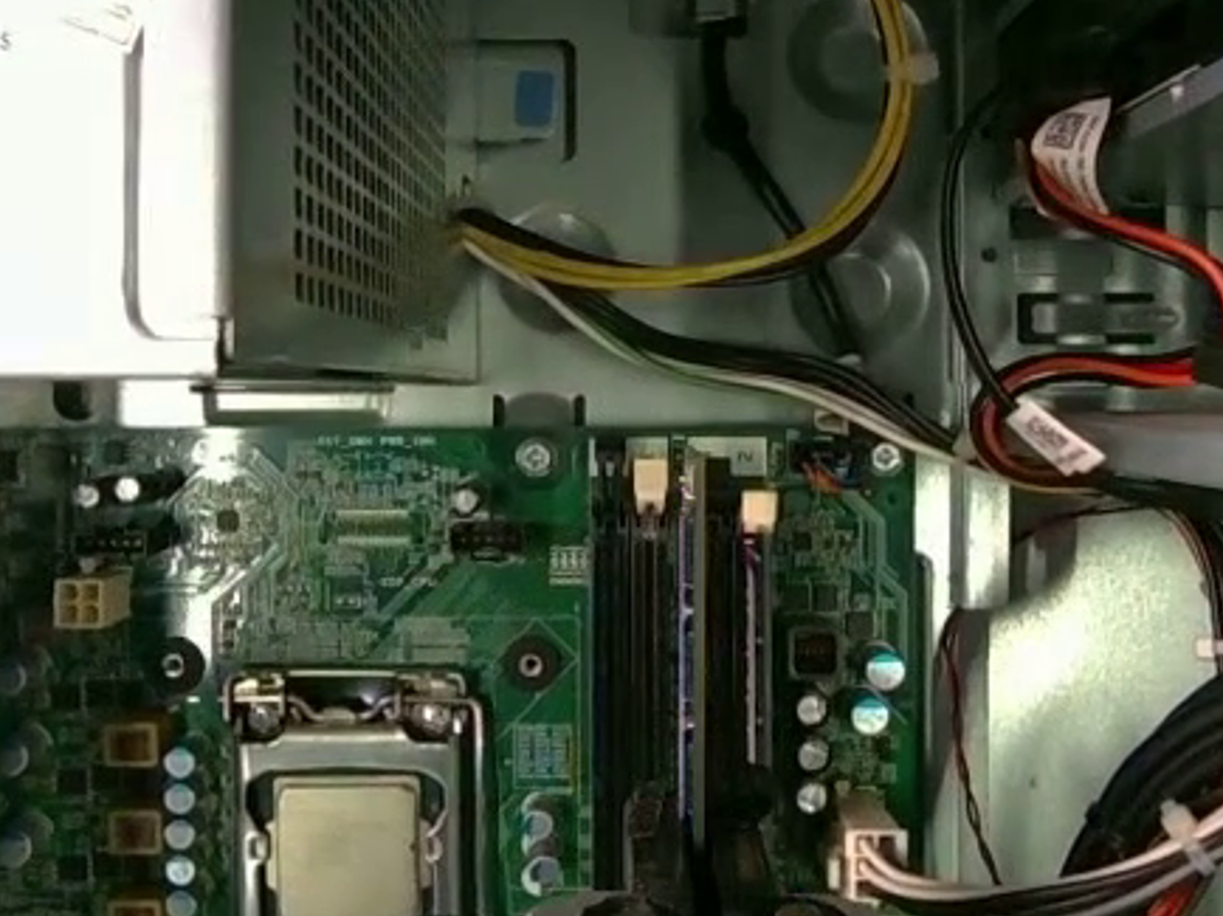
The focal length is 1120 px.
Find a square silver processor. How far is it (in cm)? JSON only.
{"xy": [342, 872], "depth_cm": 22.7}
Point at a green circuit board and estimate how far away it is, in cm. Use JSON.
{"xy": [300, 548], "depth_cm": 23.3}
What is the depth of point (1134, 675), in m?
0.25
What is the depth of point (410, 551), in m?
0.23
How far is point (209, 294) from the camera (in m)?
0.09
